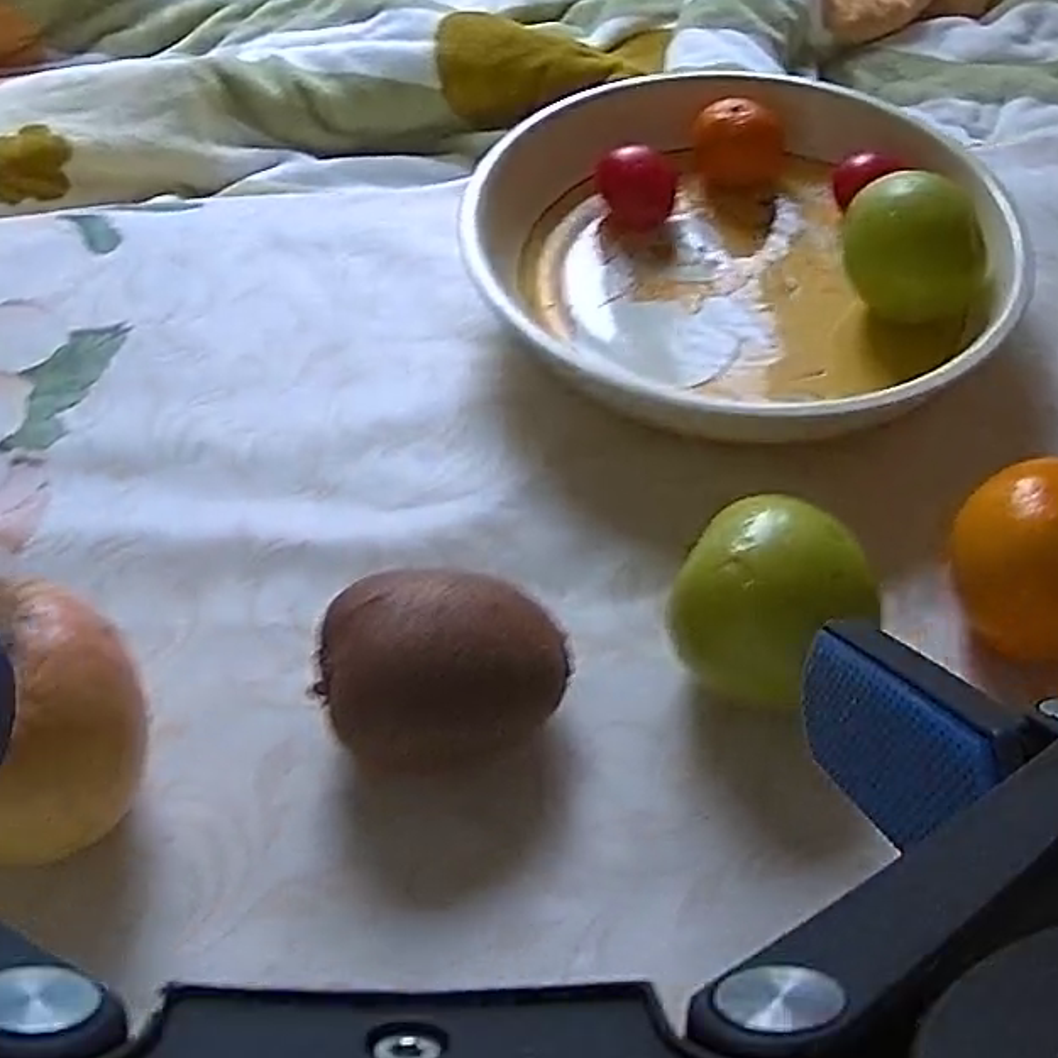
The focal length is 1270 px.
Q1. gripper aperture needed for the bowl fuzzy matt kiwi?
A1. 6.2 centimetres or so.

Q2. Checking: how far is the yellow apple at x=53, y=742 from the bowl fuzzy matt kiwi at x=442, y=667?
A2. My estimate is 9.1 centimetres.

